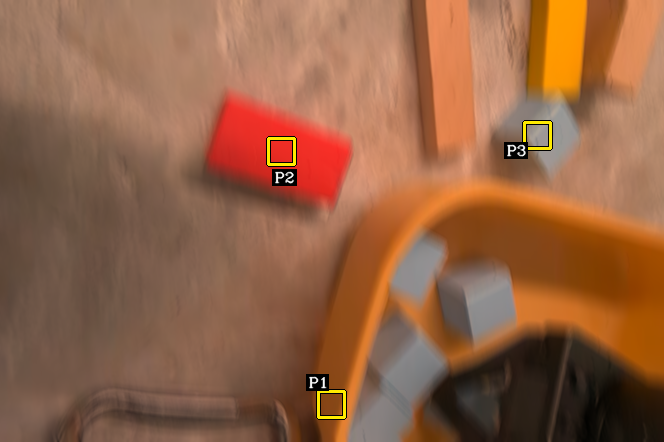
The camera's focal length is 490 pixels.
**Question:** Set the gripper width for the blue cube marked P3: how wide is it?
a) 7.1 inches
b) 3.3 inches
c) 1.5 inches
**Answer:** c

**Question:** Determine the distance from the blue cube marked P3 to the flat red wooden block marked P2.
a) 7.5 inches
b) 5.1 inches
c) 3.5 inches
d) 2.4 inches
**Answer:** b

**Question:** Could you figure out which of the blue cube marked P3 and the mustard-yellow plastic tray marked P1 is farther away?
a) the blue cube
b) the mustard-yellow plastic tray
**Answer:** a

